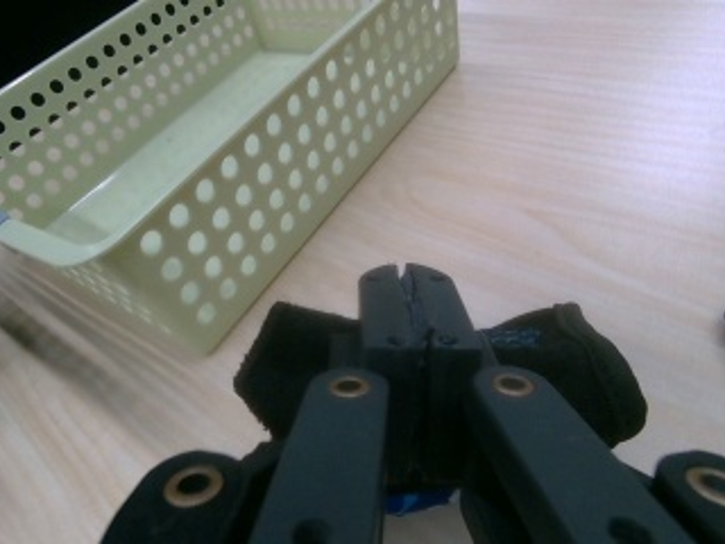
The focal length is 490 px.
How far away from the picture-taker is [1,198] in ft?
1.016

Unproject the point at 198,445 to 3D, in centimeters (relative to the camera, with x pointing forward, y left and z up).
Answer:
(20.3, 6.8, -7.2)

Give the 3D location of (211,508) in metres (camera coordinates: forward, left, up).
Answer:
(0.051, 0.016, -0.025)

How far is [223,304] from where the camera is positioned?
22.5cm

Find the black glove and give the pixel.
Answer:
[569,366]

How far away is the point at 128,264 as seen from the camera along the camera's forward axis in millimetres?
176

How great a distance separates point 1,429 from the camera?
233 mm

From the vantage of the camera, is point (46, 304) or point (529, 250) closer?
point (529, 250)

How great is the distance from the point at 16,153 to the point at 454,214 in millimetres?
279

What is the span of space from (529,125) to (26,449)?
12.03 inches

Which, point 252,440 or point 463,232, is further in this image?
point 463,232

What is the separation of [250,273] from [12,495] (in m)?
0.139

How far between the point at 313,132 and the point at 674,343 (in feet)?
0.579

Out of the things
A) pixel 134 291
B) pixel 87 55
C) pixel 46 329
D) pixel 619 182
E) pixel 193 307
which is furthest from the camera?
pixel 87 55

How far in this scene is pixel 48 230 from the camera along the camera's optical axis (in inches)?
13.09

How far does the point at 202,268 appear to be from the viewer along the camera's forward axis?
8.15 inches

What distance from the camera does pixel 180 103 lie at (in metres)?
0.390

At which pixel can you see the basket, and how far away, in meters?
[216, 171], 0.196 meters

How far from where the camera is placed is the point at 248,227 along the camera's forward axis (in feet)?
0.729
